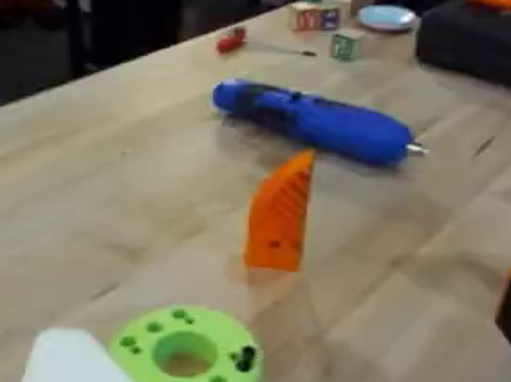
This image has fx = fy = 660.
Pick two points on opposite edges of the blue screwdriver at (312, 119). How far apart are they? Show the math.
Real size ≈ 21.7 cm
Opposite edges: (214, 90), (423, 153)
Size in pixels = √((423 - 214)² + (153 - 90)²) = 218 px
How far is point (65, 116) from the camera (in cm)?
68.4
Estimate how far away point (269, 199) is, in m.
0.45
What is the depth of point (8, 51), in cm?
335.8
